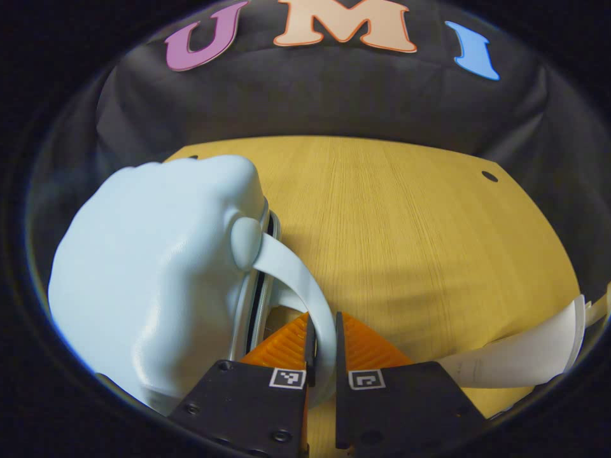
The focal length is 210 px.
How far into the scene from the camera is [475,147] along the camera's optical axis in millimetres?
416

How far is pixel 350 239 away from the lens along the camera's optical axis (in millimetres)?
256

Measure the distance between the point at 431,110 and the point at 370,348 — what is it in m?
0.60

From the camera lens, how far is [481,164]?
395mm

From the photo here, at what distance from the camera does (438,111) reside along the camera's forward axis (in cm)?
36.8

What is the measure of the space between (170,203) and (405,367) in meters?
0.16

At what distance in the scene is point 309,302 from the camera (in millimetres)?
117

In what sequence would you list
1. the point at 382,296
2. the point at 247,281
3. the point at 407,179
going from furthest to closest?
the point at 407,179 > the point at 382,296 > the point at 247,281

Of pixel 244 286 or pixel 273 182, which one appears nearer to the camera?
pixel 244 286

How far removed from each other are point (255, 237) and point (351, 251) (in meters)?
0.15

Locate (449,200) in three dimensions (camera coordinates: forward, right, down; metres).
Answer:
(0.293, 0.254, -0.060)

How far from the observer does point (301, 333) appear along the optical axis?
0.11 m

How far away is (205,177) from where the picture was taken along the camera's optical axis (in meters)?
0.12

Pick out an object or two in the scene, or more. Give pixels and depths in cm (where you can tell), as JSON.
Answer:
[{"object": "white skin care bottle", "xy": [520, 356]}, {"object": "pale blue suitcase", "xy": [157, 267], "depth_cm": 8.2}, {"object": "wooden table", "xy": [418, 222], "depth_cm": 26.5}]

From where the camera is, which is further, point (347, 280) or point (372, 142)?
point (372, 142)

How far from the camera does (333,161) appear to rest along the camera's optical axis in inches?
16.03

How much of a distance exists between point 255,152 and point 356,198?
0.31m

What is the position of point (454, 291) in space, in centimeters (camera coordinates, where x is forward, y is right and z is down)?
(18.3, 17.4, 8.4)
